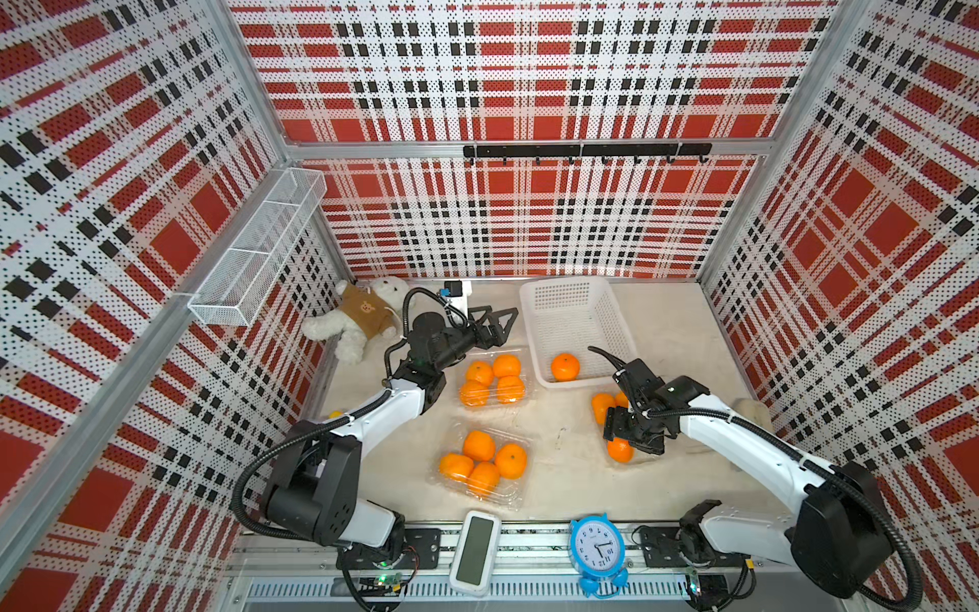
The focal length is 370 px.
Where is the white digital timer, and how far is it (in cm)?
(473, 563), 69.5 cm
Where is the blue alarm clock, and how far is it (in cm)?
(598, 544), 72.9 cm
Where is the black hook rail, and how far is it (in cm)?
(504, 151), 89.3 cm
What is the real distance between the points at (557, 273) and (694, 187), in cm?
47.5
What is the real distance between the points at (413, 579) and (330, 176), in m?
0.954
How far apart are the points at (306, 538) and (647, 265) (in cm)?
115.9
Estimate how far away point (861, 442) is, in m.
0.715
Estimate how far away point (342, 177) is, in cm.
98.6
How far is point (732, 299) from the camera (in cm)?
113.0
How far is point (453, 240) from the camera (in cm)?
117.5
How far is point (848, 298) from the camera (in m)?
0.740
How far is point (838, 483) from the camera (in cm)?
41.0
